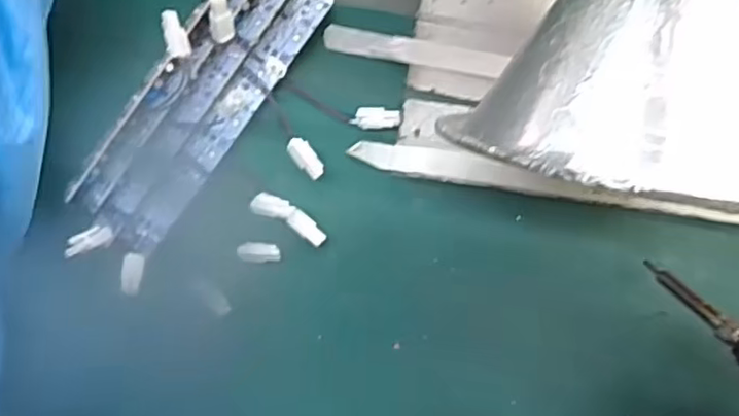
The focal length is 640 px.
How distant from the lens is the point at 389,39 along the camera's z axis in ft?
1.324

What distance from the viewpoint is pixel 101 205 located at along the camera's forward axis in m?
0.380

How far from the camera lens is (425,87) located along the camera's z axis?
398 millimetres

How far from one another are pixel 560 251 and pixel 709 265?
0.289ft

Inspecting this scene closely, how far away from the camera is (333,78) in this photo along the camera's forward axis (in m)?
0.398

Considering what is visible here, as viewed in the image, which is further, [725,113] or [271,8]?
[271,8]

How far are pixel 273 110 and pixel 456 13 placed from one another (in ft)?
0.426

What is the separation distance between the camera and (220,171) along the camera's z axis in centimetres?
38.9

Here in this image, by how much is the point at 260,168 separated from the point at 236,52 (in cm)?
7.2

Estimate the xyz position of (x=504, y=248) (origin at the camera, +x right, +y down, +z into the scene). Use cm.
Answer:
(8.5, 2.5, 40.0)

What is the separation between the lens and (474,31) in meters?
0.396

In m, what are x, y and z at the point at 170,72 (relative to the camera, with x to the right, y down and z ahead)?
(-0.121, -0.082, 0.387)

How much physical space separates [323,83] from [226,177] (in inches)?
3.27

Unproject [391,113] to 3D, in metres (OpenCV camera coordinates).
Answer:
(0.013, -0.057, 0.386)

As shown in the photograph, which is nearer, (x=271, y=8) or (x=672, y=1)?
(x=672, y=1)

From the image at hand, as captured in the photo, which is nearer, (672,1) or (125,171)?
(672,1)

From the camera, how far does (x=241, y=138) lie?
39.0 centimetres

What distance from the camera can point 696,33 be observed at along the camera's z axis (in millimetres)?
247

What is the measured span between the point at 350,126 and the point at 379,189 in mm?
43

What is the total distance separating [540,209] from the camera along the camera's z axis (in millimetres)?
389

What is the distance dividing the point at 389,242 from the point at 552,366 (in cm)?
13.0
